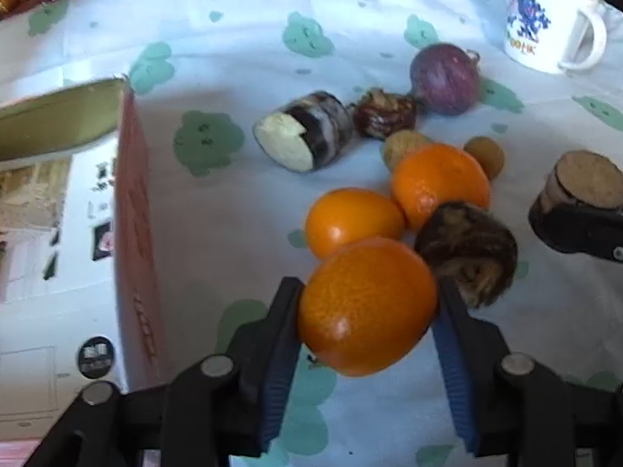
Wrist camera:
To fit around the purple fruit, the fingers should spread 4.6 cm.
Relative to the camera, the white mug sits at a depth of 32.9 cm.
